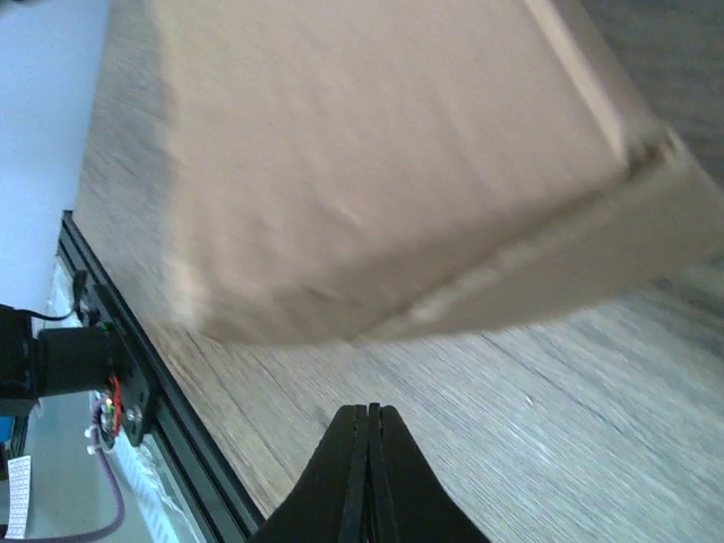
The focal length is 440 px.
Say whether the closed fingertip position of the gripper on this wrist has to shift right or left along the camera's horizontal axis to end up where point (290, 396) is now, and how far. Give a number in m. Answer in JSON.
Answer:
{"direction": "left", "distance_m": 0.042}

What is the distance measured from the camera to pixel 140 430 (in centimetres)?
38.3

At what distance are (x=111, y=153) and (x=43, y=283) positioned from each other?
307mm

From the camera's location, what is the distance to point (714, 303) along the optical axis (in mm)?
125

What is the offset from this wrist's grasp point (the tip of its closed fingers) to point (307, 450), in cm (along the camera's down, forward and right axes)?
(6.6, 15.0, -3.1)

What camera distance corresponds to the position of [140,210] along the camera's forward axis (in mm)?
425

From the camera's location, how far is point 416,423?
195 mm

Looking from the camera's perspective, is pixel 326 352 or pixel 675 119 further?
pixel 326 352

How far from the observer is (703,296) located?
0.416ft

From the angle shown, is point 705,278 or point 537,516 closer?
point 705,278

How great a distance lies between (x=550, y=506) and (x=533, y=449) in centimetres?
1.9

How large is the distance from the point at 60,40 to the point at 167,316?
0.425m

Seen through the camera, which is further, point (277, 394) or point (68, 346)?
point (68, 346)

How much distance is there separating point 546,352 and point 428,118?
12.2 centimetres

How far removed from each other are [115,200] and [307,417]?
36.7 cm

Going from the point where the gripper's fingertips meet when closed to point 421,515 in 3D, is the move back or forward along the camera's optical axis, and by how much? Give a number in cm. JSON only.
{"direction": "back", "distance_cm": 4.1}

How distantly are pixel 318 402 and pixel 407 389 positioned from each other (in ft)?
0.206

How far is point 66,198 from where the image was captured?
631 millimetres

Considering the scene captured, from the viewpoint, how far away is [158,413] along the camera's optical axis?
1.236ft

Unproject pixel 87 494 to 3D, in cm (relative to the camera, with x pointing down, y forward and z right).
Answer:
(25.9, 50.6, -31.5)

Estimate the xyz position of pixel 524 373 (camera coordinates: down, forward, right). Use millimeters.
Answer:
(38, 163, 61)

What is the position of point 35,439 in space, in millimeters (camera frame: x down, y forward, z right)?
(269, 698, -518)

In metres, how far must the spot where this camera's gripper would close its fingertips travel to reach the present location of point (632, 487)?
0.100

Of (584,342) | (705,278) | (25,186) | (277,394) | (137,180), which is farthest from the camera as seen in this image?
(25,186)

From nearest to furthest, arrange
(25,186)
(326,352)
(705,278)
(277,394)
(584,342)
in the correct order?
(705,278)
(584,342)
(326,352)
(277,394)
(25,186)

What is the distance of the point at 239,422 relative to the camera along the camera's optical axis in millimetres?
293

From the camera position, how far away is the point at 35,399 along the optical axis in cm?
37.2
